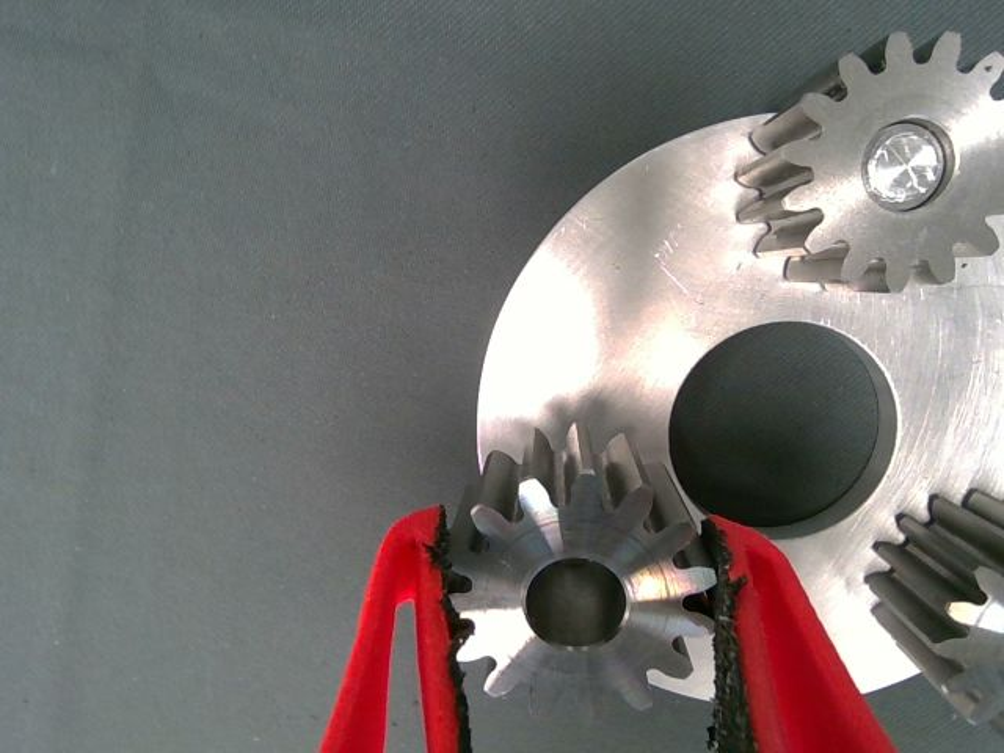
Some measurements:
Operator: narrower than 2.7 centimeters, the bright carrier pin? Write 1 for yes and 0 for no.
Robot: 1
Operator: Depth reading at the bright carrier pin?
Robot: About 10.1 centimeters from the camera.
